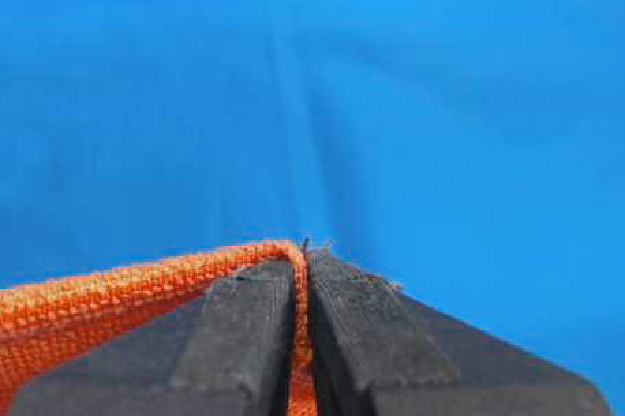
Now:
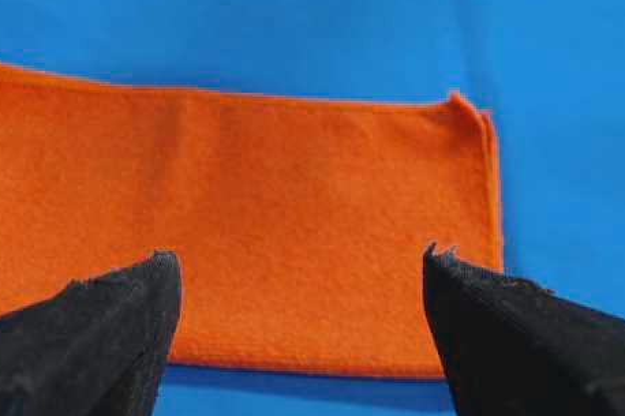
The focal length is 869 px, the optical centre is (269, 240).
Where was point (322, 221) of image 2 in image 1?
out of view
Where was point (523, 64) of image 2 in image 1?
[397, 228]
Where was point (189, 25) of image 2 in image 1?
out of view
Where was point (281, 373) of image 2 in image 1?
out of view
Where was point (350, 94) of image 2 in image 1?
hidden
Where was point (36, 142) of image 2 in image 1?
out of view
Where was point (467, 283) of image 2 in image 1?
on the gripper
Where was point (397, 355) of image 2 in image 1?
out of view
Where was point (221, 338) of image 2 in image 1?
out of view
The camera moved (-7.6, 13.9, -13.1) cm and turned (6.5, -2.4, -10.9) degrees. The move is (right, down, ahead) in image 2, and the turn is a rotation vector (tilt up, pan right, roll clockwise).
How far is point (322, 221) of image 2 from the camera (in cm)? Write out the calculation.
Match in image 1: out of view, so can't triangulate
Estimated depth ~ 38.7 cm
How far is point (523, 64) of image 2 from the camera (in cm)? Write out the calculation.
Match in image 1: (397, 228)
Lens distortion: small
With the camera's turn undone = (397, 228) rotated by (-6.5, 2.4, 10.9) degrees = (426, 355)
Disparity in y = 355 - 64 = 291 px
Pixels from centre = 355 - 240 = 115 px
Depth = (focal length * move down - pixels from centre * move ahead) / disparity = (869 * 13.9 - 115 * (-13.1)) / 291 = (12079.1 - (-1506.5)) / 291 = 13585.6 / 291 = 46.7 cm
